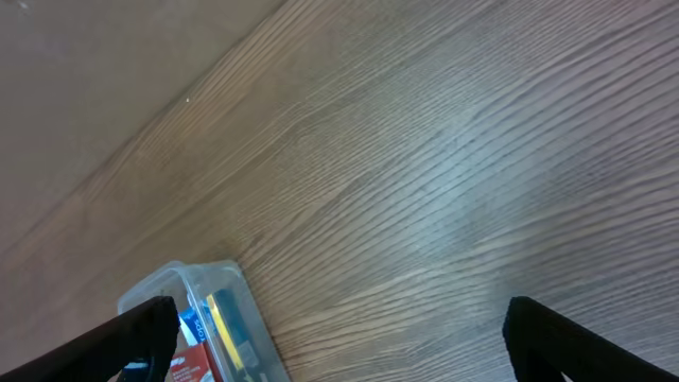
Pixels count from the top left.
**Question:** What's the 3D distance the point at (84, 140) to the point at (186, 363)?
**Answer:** 38.2 centimeters

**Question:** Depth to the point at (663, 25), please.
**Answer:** 28.6 centimeters

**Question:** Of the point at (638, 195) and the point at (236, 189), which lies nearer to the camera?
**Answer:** the point at (638, 195)

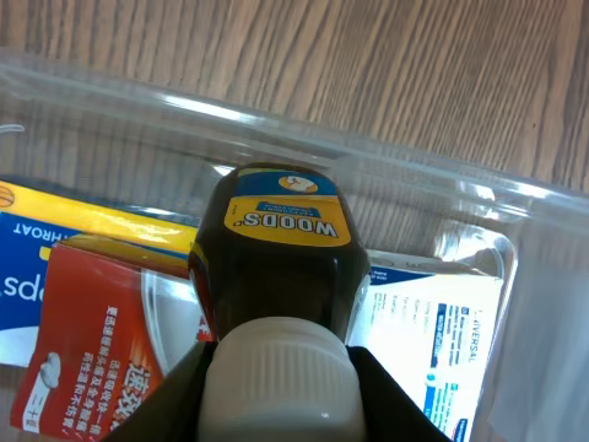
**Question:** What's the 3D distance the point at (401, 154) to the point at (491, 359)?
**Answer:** 12.4 centimeters

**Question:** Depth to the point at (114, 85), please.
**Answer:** 19.2 centimeters

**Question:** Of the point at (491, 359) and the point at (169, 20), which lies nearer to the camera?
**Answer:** the point at (169, 20)

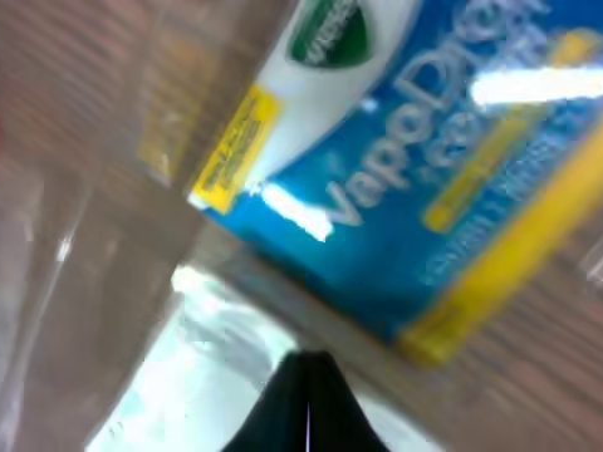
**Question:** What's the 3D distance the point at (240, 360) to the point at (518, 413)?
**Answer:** 10.1 centimeters

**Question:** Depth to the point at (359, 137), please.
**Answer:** 9.1 centimeters

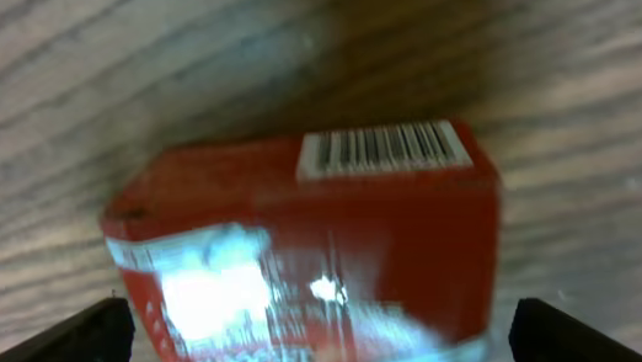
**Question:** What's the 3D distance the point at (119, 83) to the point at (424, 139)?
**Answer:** 6.8 centimeters

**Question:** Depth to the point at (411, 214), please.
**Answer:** 6.6 centimeters

